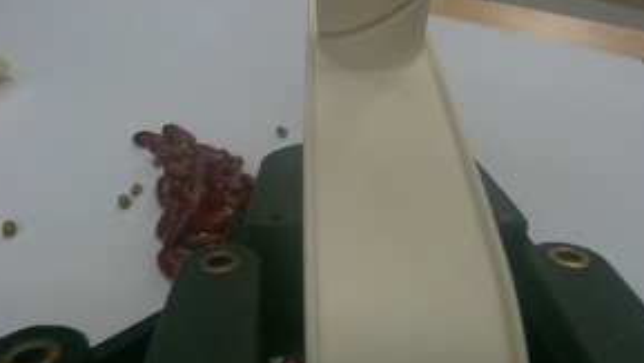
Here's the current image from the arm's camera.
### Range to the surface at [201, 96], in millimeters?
249 millimeters

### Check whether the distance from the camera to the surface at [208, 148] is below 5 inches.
no

